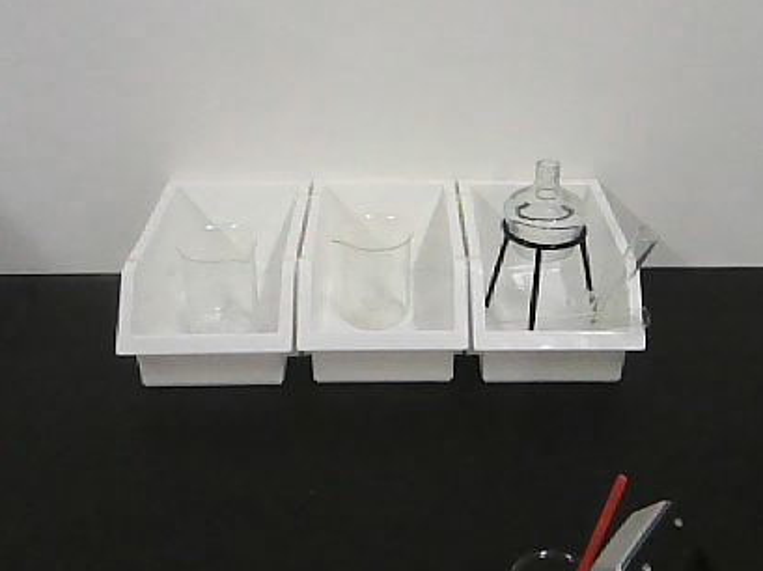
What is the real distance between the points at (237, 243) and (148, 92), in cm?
18.7
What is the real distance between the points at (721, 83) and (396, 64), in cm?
34.3
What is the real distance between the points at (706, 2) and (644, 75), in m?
0.094
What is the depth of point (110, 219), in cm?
101.8
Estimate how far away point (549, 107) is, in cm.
97.2
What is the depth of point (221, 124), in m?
0.970
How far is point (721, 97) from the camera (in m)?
0.975
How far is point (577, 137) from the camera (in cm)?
98.7
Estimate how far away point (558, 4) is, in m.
0.929
